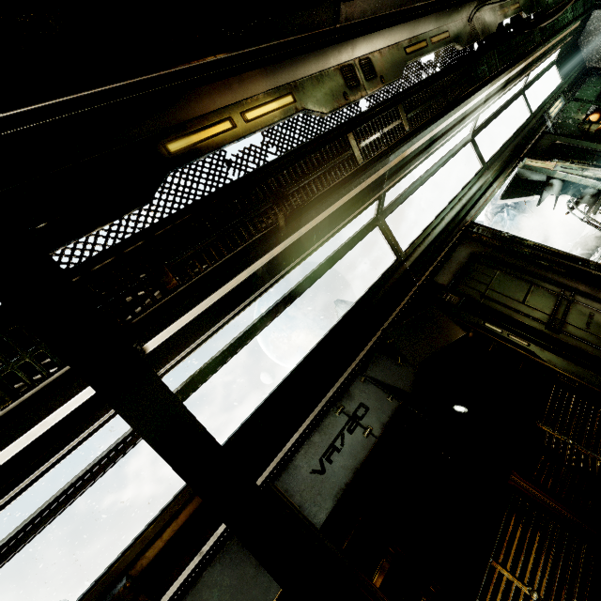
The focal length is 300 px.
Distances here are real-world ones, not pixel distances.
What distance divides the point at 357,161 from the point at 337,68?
37.4 inches

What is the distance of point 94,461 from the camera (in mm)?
2316

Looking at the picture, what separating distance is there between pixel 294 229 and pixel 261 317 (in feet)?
3.23

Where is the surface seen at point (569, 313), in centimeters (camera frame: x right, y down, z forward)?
(385, 18, 430)

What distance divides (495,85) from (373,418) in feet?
21.7

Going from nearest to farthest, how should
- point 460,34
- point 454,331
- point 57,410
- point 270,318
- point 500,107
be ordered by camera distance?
1. point 57,410
2. point 270,318
3. point 454,331
4. point 460,34
5. point 500,107

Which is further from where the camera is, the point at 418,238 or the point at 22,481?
the point at 418,238

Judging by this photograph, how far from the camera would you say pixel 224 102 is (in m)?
2.42

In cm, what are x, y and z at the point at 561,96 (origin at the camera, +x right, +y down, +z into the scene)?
(800, -627, 923)

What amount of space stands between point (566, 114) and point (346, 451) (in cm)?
1193

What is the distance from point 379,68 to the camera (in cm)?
358

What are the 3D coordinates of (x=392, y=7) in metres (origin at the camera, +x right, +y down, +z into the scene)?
(1.17, -3.71, 3.79)

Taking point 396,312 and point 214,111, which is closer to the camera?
point 214,111

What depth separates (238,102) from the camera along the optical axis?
8.20 ft

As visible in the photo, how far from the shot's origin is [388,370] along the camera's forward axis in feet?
12.4

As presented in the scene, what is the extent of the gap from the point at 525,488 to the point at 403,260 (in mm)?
2997

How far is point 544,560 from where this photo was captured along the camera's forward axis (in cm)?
270

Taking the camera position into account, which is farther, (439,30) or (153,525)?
(439,30)

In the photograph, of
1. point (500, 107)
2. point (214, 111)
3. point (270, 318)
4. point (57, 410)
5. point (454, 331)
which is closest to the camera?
point (57, 410)

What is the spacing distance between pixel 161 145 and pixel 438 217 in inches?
178

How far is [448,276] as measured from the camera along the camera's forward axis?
4812 millimetres

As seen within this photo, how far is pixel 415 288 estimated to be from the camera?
462cm

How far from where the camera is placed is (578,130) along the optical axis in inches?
319
